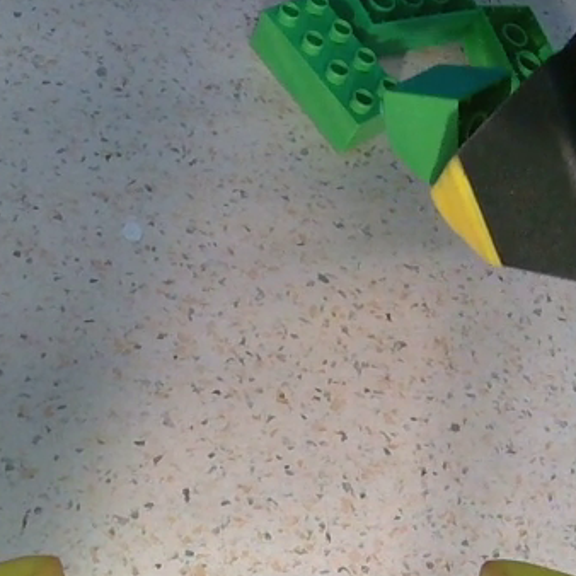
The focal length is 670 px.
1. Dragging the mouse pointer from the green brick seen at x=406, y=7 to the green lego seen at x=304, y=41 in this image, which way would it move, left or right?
Left
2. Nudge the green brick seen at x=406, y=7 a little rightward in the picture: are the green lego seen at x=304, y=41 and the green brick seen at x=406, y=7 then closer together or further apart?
Further apart
